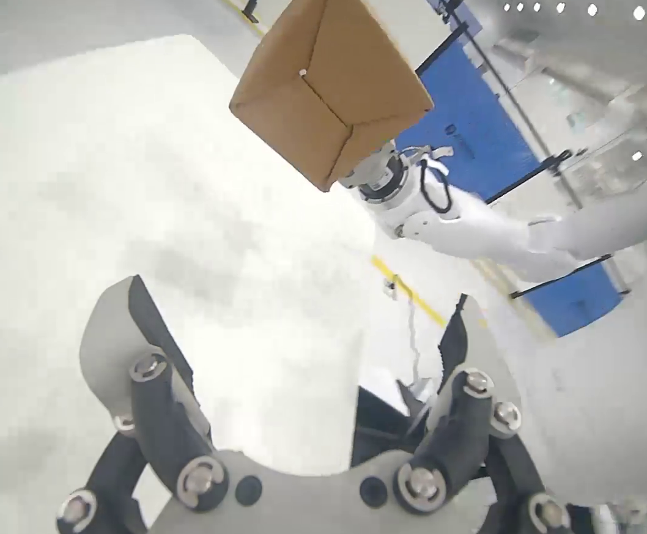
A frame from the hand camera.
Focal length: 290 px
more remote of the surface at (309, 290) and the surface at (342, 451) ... the surface at (309, 290)
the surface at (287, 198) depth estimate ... 56.2 cm
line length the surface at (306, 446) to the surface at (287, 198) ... 41.6 cm
